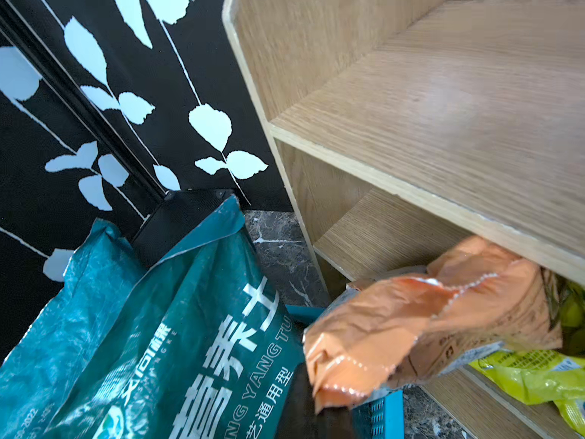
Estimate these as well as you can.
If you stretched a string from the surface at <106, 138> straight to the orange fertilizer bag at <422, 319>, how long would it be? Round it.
About 79 centimeters.
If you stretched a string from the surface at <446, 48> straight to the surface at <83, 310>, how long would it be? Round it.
About 35 centimeters.
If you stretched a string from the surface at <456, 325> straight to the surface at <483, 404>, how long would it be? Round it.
About 30 centimeters.
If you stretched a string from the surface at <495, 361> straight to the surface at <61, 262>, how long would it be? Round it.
About 77 centimeters.
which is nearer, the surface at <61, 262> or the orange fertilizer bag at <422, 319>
The orange fertilizer bag at <422, 319>.
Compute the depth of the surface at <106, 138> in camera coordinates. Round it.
About 66 centimeters.
